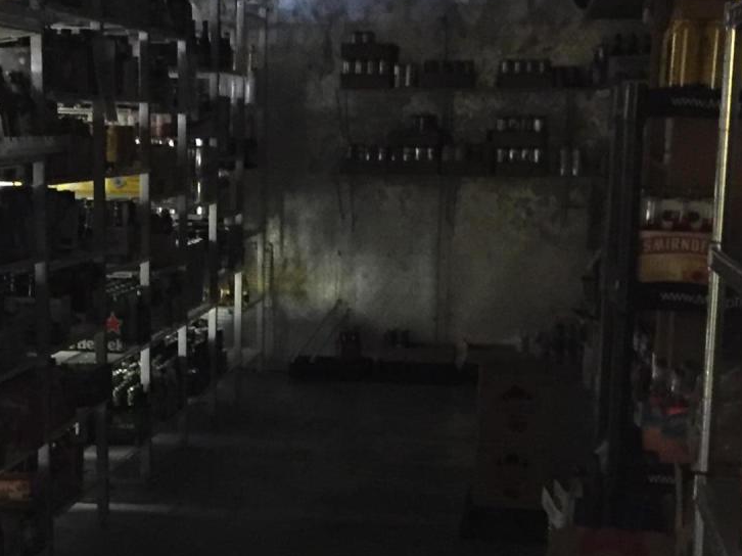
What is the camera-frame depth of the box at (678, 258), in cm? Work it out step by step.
Opposite edges: (637, 259), (709, 258)
True size across the line of sight: about 15.6 cm
Size in pixels = sqrt((709 - 637)^2 + (259 - 258)^2) = 72 px
Focal length: about 1710 px
Distance from the camera = focal length * true size / size in pixels = 1710 * 15.6 / 72 = 370.5 cm
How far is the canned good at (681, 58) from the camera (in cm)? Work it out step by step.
Opposite edges: (680, 18), (680, 89)
True size across the line of sight: about 15.0 cm
Size in pixels = 89 - 18 = 71 px
Distance from the camera = focal length * true size / size in pixels = 1710 * 15.0 / 71 = 361.3 cm
